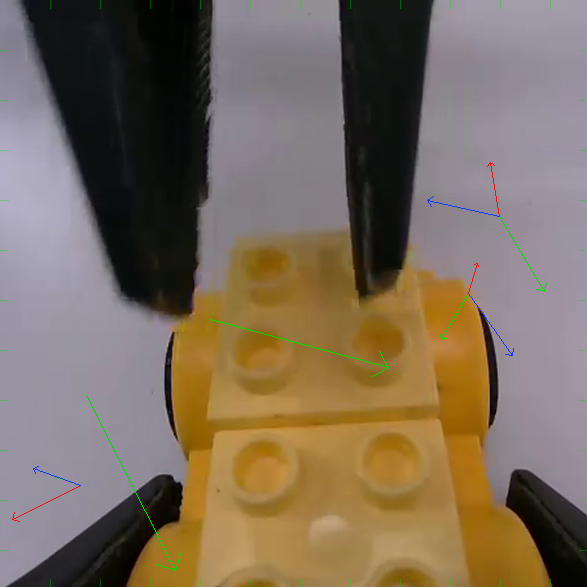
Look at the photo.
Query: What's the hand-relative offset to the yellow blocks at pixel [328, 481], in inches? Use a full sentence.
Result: Relative to the gripper's fingertips, the yellow blocks at pixel [328, 481] are positioned 0 inches left, 1 inch up and 1 inch back.
